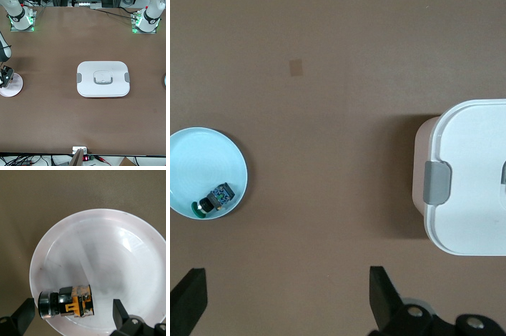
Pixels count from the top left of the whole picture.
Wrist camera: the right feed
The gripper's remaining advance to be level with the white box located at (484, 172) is 243 millimetres.
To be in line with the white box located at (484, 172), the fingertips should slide 269 millimetres right.
